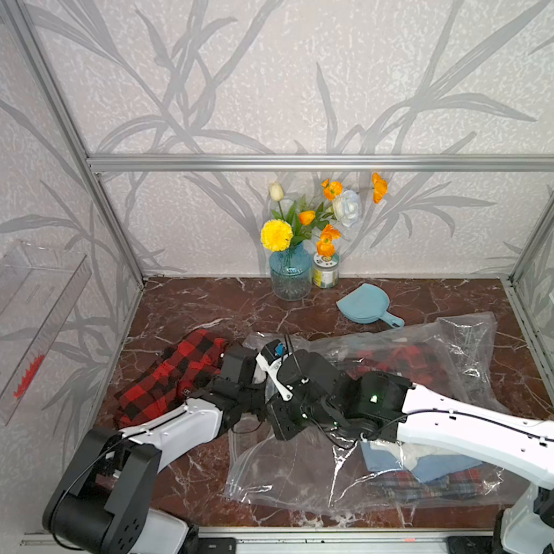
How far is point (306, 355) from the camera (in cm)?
52.7
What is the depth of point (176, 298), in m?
1.185
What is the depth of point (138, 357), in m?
1.047
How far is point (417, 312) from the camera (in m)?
1.145
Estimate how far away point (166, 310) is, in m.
1.163
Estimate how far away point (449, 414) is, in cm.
46.8
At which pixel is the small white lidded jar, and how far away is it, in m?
(326, 276), 1.177 m
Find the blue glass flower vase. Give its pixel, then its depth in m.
(292, 281), 1.114 m
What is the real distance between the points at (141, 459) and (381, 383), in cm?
30.1
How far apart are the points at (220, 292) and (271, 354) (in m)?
0.642
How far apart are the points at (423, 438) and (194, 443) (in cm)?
33.5
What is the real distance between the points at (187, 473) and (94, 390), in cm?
36.9
